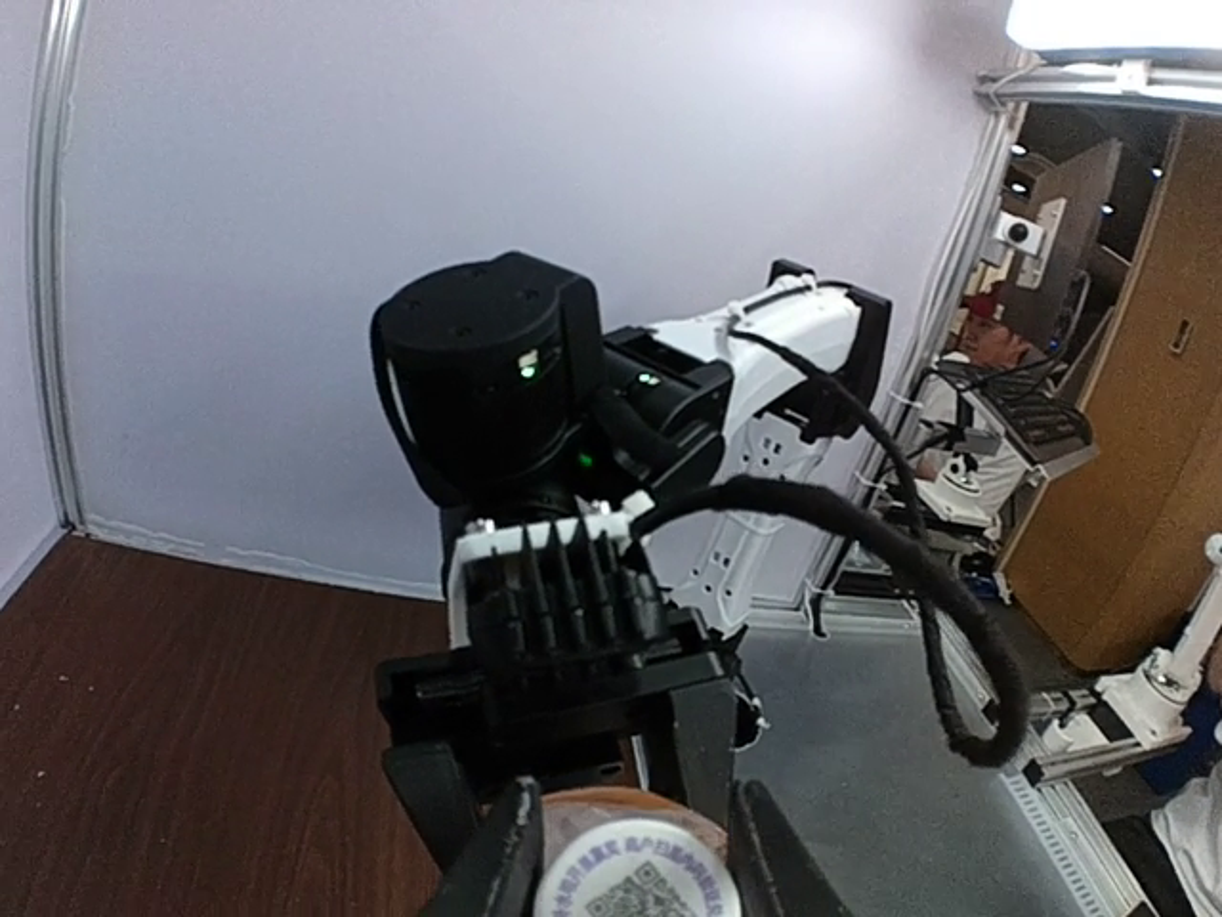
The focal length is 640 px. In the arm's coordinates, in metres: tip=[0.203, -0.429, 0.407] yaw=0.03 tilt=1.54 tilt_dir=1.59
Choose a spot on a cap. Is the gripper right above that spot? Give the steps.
Cap: pixel (634, 883)
Where the gripper would land: below the image
Error right in the image ≈ -0.001 m
Error up in the image ≈ -0.015 m (measured in the arm's xy plane; from this camera angle, the point appears above the landing spot)
Image right, in the arm's axes = (cos(yaw), sin(yaw)) = (cos(0.03), sin(0.03)) = (1.000, 0.030)
Image up, in the arm's axes = (-sin(yaw), cos(yaw)) = (-0.030, 1.000)
Move = error right × image right + error up × image up = -0.001 × (1.000, 0.030) + (-0.015) × (-0.030, 1.000) = (-0.001, -0.015) m
Goal = tip + move = (0.203, -0.429) + (-0.001, -0.015) = (0.202, -0.444) m
Distance to move = √((-0.001)² + (-0.015)²) = 0.015 m
Lined up (within 0.02 m)? 0.015 < 0.02, so yes
